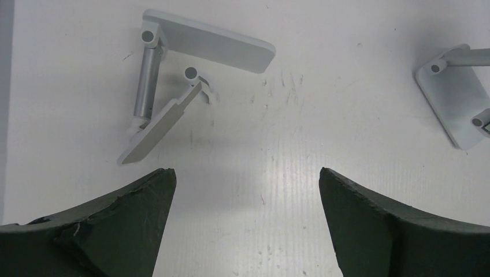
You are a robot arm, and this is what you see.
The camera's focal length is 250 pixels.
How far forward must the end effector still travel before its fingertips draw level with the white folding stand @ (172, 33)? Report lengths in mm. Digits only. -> 124
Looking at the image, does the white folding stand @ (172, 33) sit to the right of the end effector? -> Nope.
